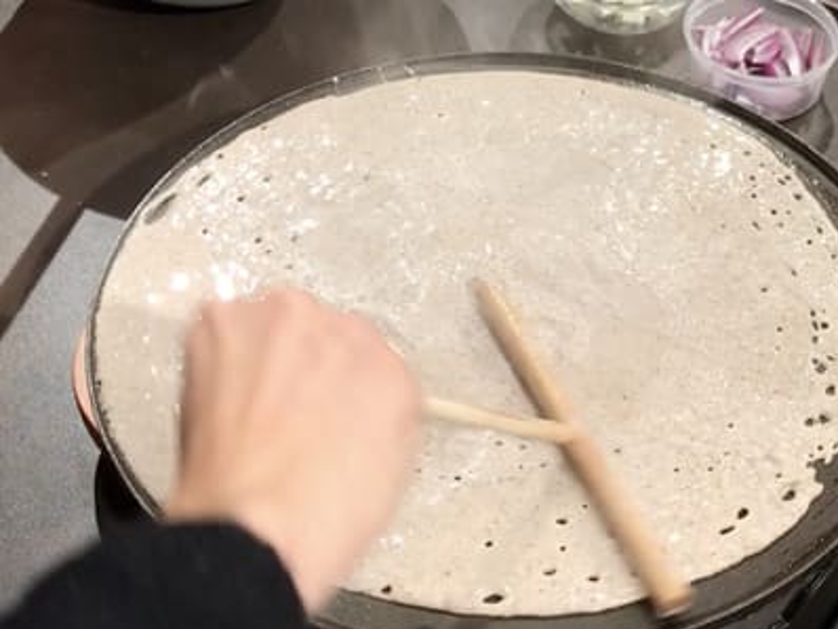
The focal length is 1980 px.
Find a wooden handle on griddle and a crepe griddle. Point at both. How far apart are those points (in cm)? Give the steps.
Wooden handle on griddle: pixel (588, 461), depth ≈ 84.1 cm
Crepe griddle: pixel (725, 585), depth ≈ 81.9 cm
Gap in the image plane ≈ 7.5 cm
Depth gap = 84.1 - 81.9 = 2.2 cm
Distance = √(gap in the image plane² + depth gap²) = √(7.5² + 2.2²) = 7.8 cm
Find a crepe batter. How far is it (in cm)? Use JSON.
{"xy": [588, 280], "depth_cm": 92.8}
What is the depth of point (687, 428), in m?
0.867
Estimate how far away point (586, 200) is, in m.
0.964
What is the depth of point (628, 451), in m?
0.856
